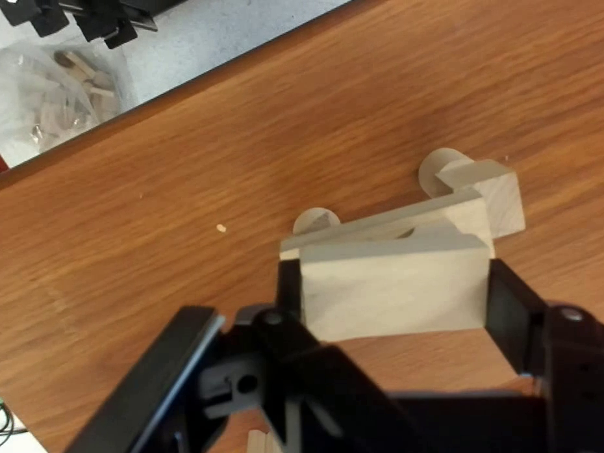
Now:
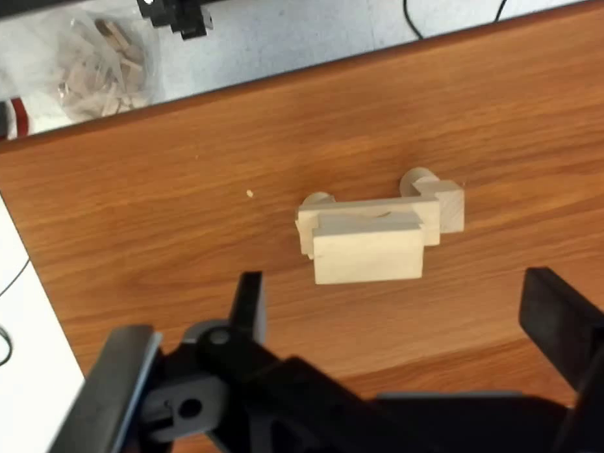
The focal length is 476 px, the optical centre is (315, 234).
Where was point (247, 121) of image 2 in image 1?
[195, 135]
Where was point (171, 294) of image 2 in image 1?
hidden
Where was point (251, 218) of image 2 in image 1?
[230, 260]
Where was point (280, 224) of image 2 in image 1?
[270, 259]
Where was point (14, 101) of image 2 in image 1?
out of view
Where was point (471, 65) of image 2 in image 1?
out of view
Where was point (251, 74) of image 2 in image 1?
hidden
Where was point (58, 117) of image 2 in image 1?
hidden
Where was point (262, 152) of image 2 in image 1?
[224, 171]
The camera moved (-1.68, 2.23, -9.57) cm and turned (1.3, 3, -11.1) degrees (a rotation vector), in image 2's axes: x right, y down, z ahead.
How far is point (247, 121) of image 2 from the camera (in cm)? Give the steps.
In image 1: (195, 135)
Lens distortion: small
Without the rotation = (195, 135) rotated by (-1.3, -3, 11.1) degrees = (190, 121)
Disparity in x = 190 − 247 = -57 px
Pixels from centre = 190 − 315 = -125 px
Depth = (focal length × move right − pixels from centre × move ahead) / disparity = (476 × (-1.68) − (-125) × (-9.57)) / (-57) = (-799.68 − 1196.25) / (-57) = -1995.93 / (-57) = 35.0 cm
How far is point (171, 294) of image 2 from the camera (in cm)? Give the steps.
In image 1: hidden, so can't triangulate
Estimated depth ≈ 39.5 cm
